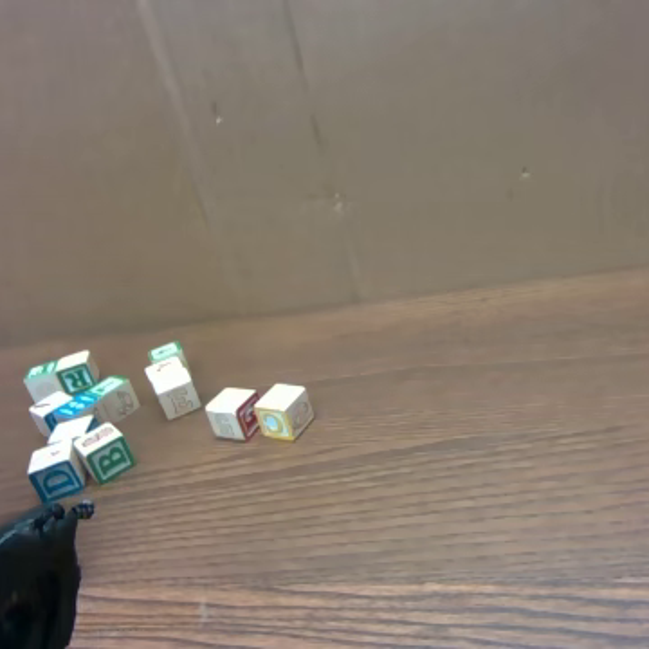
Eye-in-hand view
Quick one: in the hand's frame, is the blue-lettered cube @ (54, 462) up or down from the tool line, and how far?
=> down 20.1 centimetres
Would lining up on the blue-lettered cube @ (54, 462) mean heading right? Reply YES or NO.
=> NO
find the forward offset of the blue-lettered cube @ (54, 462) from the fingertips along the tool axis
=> 27.3 centimetres
